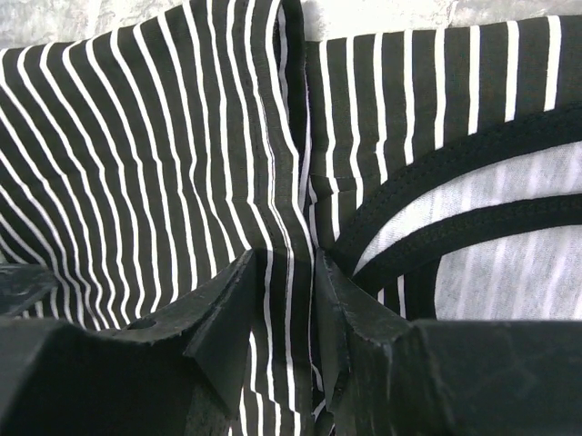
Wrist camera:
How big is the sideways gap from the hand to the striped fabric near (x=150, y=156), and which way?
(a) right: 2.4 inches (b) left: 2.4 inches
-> b
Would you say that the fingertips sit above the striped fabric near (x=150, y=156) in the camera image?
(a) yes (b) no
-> b
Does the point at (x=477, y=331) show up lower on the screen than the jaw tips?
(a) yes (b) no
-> a
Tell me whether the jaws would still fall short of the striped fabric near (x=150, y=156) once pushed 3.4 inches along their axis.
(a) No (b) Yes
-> a
